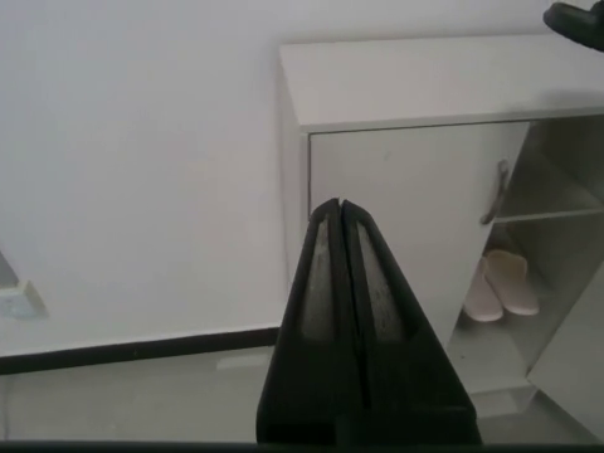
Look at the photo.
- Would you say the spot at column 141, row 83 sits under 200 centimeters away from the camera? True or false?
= True.
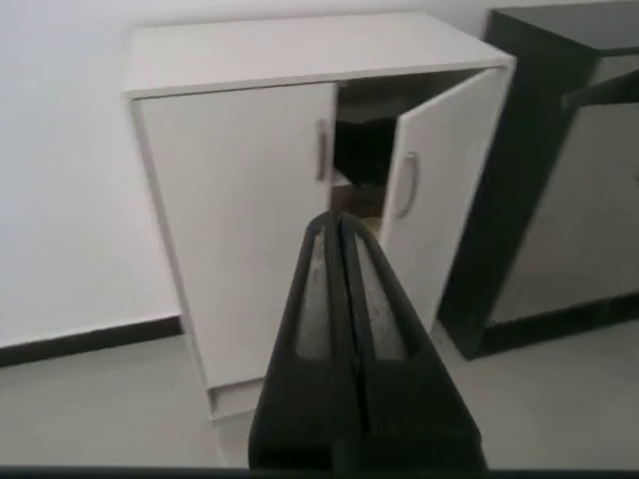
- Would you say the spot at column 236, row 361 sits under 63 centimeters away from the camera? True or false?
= False.
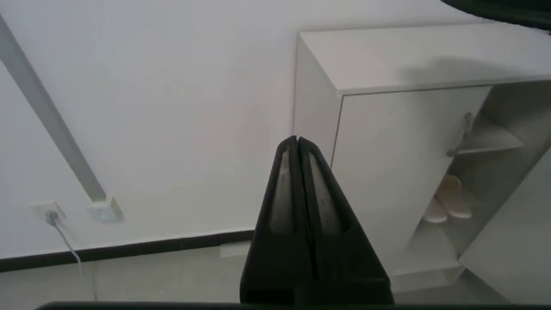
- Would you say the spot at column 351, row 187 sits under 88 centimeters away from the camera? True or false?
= True.
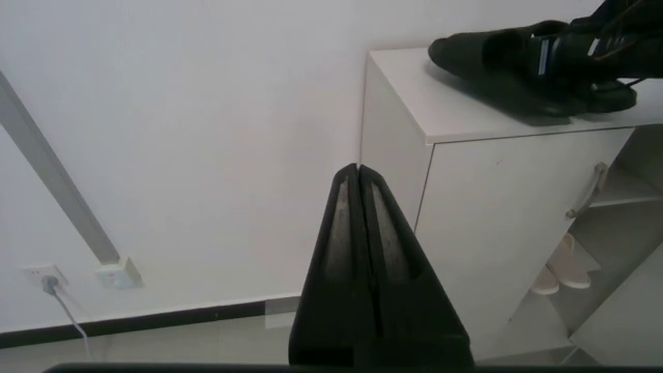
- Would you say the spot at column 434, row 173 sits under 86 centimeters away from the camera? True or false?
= True.
